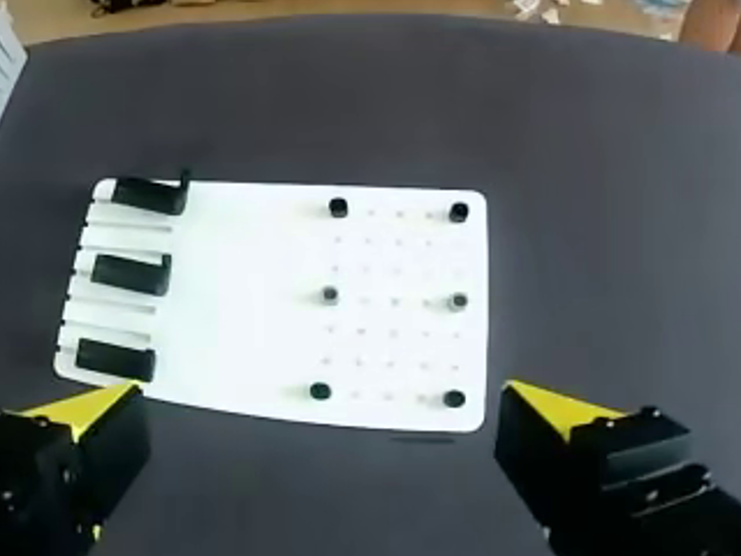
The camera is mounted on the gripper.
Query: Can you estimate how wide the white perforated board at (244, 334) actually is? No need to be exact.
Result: 6 inches
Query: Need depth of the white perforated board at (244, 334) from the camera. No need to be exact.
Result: 12 inches
